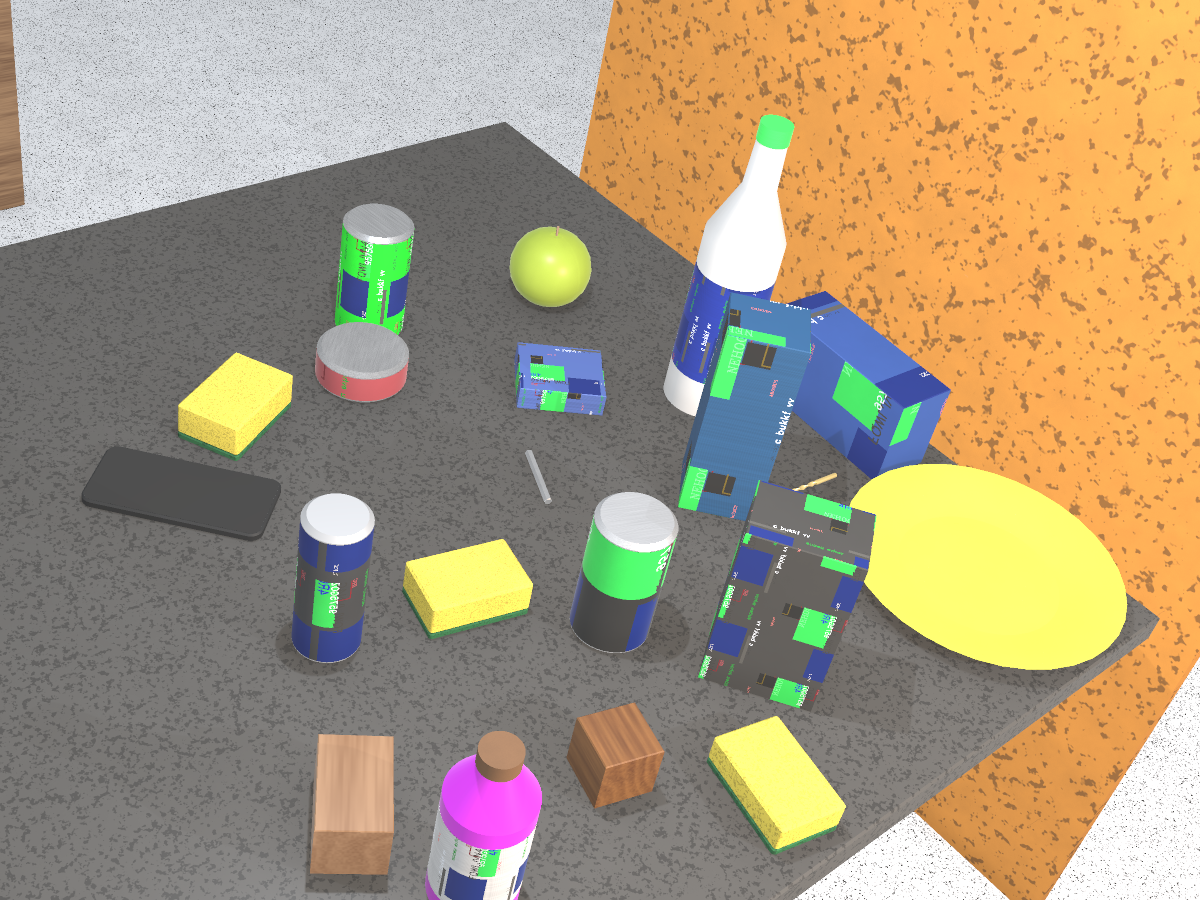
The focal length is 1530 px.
<question>Estimate depth: the bottle at pixel (x=731, y=262). Give it in m. Roughly is fine.</question>
<answer>1.4</answer>
<question>the spot at pixel (x=442, y=7) vs the sponge at pixel (x=775, y=784), which is further away</question>
<answer>spot at pixel (x=442, y=7)</answer>
<question>what depth is the spot at pixel (x=976, y=610) at
Give it in m. Roughly is fine.</question>
<answer>1.3</answer>
<question>I'd like the distance from the camera to the can at pixel (x=374, y=266). Give it in m. Roughly is fine.</question>
<answer>1.4</answer>
<question>Which is farther from the spot the photo was taken from, the spot at pixel (x=675, y=847) or the spot at pixel (x=1014, y=564)?</question>
<answer>spot at pixel (x=1014, y=564)</answer>
<question>Between the bottle at pixel (x=731, y=262) and the can at pixel (x=374, y=266), what's the distance? Give it in m. Roughly is fine.</question>
<answer>0.3</answer>
<question>Is the spot at pixel (x=145, y=466) more distant from the camera than 3 m? Reply YES or NO.</question>
<answer>NO</answer>
